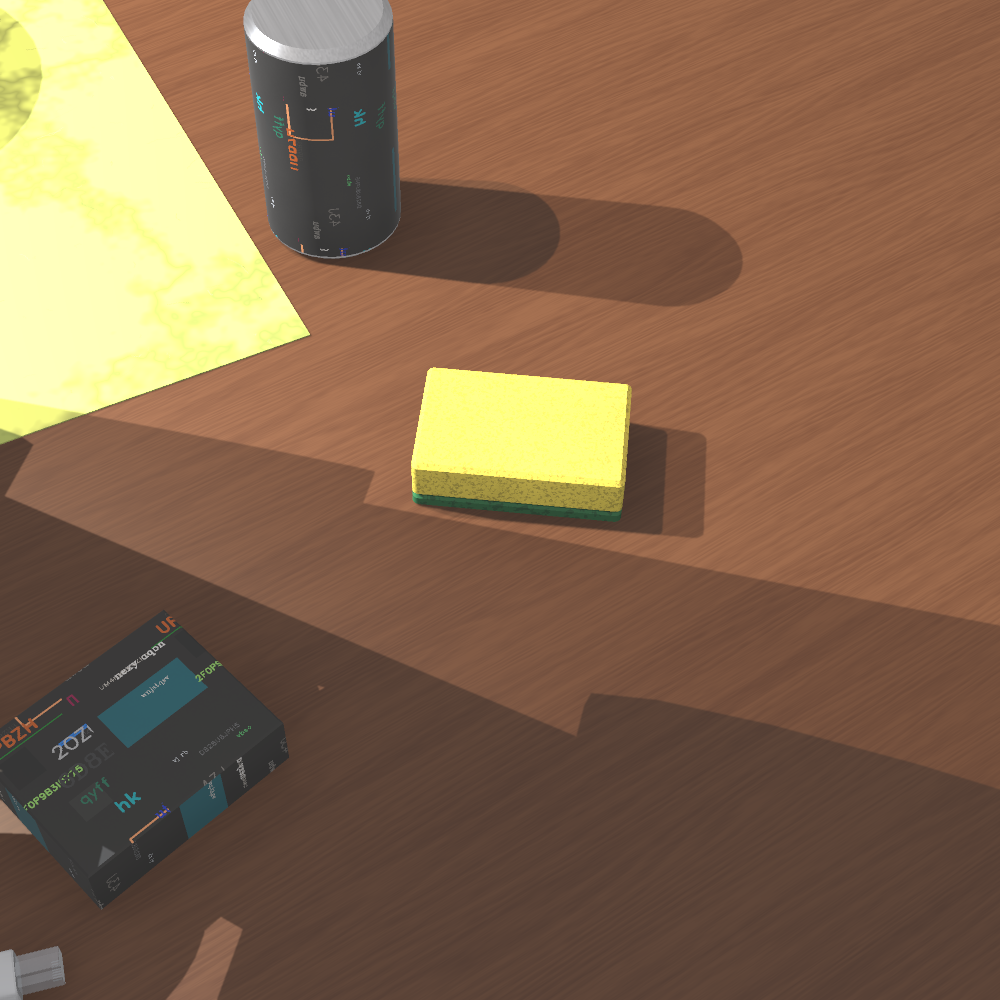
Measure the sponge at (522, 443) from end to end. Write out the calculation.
True span ≈ 8.9 cm
Opposite edges: (416, 434), (626, 453)
Span in pixels = √((626 - 416)² + (453 - 434)²) = 211 px
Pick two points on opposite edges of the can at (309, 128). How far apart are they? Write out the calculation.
True span ≈ 6.4 cm
Opposite edges: (257, 130), (397, 125)
Span in pixels = √((397 - 257)² + (130 - 125)²) = 140 px
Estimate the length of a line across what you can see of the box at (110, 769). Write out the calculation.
True span ≈ 9.1 cm
Opposite edges: (32, 833), (230, 673)
Span in pixels = √((230 - 32)² + (833 - 673)²) = 255 px
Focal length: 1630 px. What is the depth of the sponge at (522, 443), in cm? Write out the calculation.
Distance from the camera = focal length · true span / span in pixels = 1630 · 8.9 / 211 = 68.8 cm
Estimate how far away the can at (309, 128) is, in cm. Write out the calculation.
Distance from the camera = focal length · true span / span in pixels = 1630 · 6.4 / 140 = 74.5 cm
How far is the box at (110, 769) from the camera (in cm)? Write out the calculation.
Distance from the camera = focal length · true span / span in pixels = 1630 · 9.1 / 255 = 58.2 cm
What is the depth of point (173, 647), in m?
0.62
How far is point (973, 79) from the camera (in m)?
0.89
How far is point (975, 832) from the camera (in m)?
0.61
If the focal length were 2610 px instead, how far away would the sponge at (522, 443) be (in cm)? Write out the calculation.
Distance from the camera = focal length · true span / span in pixels = 2610 · 8.9 / 211 = 110.1 cm
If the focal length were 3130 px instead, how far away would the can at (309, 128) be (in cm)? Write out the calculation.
Distance from the camera = focal length · true span / span in pixels = 3130 · 6.4 / 140 = 143.1 cm
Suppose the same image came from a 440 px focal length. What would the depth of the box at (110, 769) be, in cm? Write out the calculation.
Distance from the camera = focal length · true span / span in pixels = 440 · 9.1 / 255 = 15.7 cm
